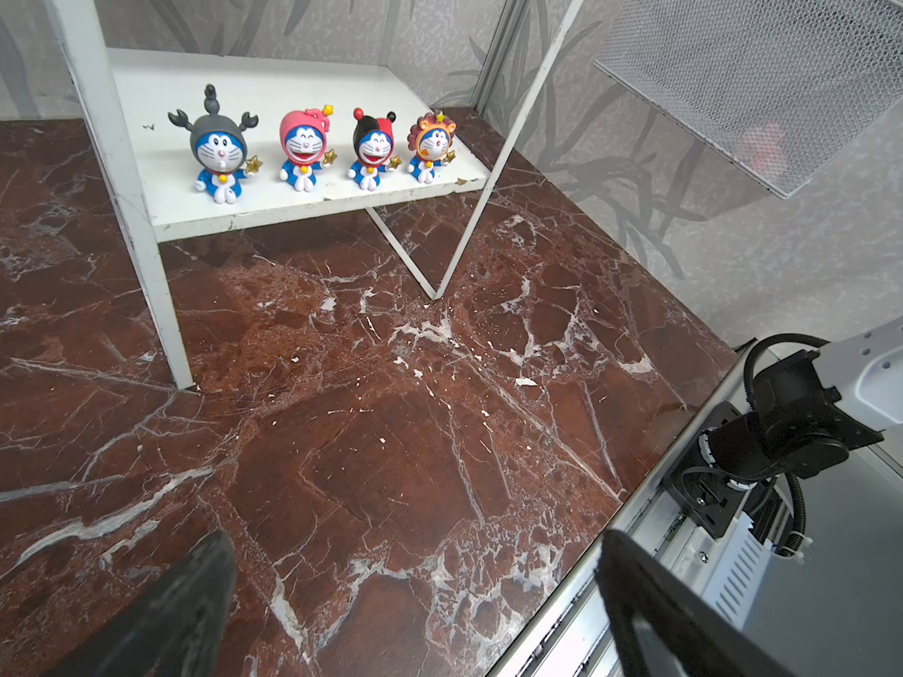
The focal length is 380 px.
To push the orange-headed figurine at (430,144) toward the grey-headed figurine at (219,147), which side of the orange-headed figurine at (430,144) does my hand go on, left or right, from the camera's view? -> right
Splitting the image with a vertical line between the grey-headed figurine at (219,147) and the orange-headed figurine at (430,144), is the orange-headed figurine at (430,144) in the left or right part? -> right
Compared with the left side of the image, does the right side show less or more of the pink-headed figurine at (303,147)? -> less
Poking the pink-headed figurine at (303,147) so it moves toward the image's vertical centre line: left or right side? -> left
